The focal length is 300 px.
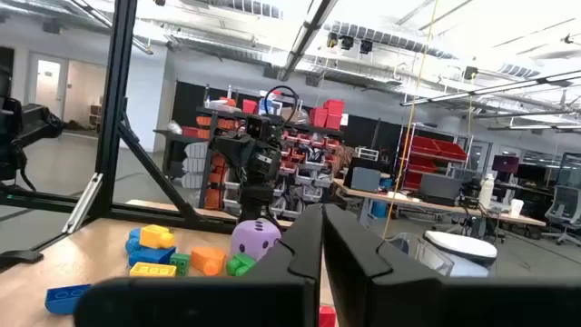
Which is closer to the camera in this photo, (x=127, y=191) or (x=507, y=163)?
(x=127, y=191)

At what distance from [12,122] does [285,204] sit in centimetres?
186.9

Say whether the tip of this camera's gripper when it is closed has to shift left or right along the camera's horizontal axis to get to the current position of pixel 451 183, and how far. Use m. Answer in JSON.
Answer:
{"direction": "right", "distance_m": 1.440}

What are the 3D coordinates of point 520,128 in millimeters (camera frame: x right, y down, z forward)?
(3836, -617, 4876)

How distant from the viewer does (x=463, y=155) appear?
4865mm

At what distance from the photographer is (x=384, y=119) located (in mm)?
5028

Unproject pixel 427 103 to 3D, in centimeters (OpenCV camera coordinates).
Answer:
(235.4, -108.5, 510.1)

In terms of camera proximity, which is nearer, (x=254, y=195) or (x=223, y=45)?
(x=254, y=195)

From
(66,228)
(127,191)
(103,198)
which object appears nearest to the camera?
(66,228)

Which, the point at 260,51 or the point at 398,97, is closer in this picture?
the point at 260,51

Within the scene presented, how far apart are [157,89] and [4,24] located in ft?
7.394

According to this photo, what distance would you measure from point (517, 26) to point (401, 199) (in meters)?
2.723

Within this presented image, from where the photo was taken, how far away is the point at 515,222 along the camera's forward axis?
2518 mm

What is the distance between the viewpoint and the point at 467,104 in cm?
502.7

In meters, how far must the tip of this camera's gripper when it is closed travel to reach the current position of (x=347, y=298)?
0.038

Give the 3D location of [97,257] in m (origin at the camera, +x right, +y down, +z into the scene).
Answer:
(-0.349, 0.165, 0.520)

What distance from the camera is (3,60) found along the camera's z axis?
4.381 meters

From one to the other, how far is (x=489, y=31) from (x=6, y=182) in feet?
14.842

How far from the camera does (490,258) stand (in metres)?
1.851

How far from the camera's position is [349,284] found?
0.236 ft

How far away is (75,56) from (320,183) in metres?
4.546

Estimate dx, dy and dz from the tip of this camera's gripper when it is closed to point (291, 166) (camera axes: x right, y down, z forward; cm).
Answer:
(-1.5, -0.7, 228.0)

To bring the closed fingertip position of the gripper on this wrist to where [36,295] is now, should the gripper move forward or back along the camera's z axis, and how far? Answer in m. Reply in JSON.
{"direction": "forward", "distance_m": 0.286}

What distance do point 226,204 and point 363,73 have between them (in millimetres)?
3392

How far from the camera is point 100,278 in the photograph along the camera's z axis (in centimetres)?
46.0

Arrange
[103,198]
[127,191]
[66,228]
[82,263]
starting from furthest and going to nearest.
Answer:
[127,191]
[103,198]
[66,228]
[82,263]

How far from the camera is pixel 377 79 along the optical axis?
15.290 feet
